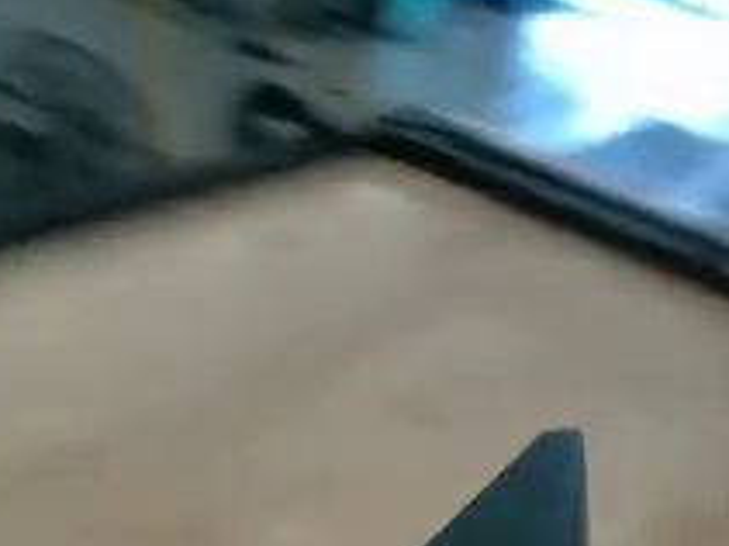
Operator: Depth estimate for pixel (568, 395), please. Roughly is fine.
Robot: Measured from the camera, pixel (568, 395) is 0.55 m away.
Operator: how much deeper in the frame is pixel (623, 63) than pixel (174, 105)
Roughly is fine.
Robot: The offset in depth of pixel (623, 63) relative to pixel (174, 105) is 1.01 m.
Operator: Which of pixel (316, 250) and pixel (492, 516) is the camera farther from?
Robot: Measured from the camera, the farther of pixel (316, 250) and pixel (492, 516) is pixel (316, 250).
Operator: What's the distance from my viewpoint to pixel (506, 526)? Roughly is fine.
Robot: The distance from the camera to pixel (506, 526) is 0.08 m.
Operator: Estimate how far from the lens pixel (551, 188) is. Roughly is fine.
Robot: From where the picture was taken, pixel (551, 188) is about 0.80 m away.
